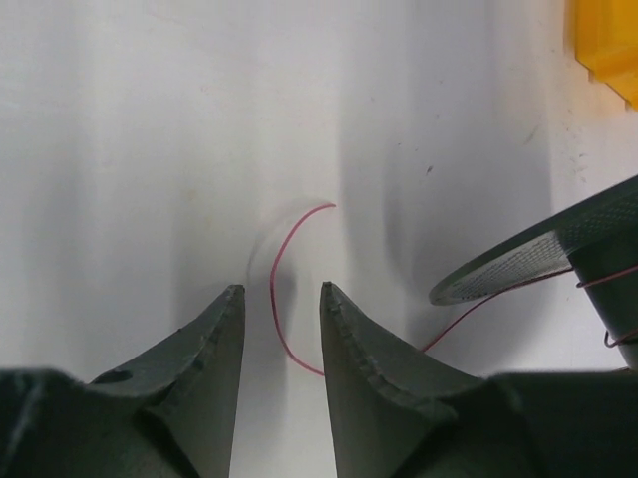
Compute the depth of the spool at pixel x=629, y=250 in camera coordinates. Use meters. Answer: The z-distance from the camera to the spool at pixel x=629, y=250 is 0.161 m.
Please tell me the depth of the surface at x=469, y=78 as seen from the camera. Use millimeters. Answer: The surface at x=469, y=78 lies at roughly 257 mm from the camera.
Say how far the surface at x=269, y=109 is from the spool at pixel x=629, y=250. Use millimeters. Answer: The actual distance between the surface at x=269, y=109 and the spool at pixel x=629, y=250 is close to 140 mm.
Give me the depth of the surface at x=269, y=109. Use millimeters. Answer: The surface at x=269, y=109 sits 166 mm from the camera.
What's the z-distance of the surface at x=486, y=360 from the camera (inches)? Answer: Measured from the camera, the surface at x=486, y=360 is 10.4 in away.
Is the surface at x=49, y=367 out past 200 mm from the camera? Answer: No.
